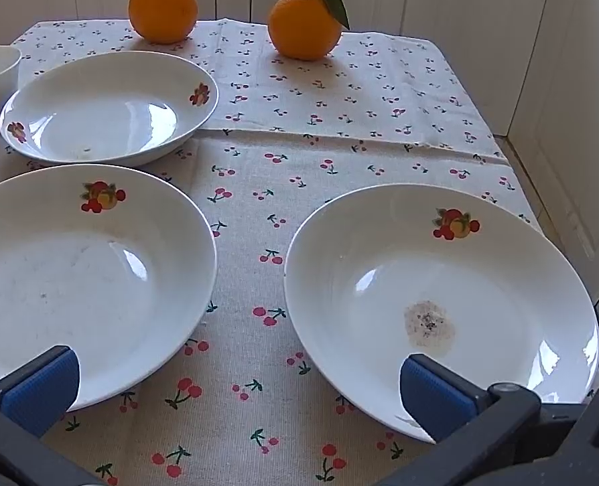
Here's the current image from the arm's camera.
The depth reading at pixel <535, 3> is 109.3 centimeters.
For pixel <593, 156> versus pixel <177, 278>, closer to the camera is pixel <177, 278>.
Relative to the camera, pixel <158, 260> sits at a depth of 28.4 centimeters.
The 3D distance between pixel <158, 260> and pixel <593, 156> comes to 99.6 centimeters.
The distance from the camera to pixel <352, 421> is 23.1 centimeters.
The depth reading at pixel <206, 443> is 21.2 centimeters.
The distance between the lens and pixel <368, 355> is 25.5 centimeters.
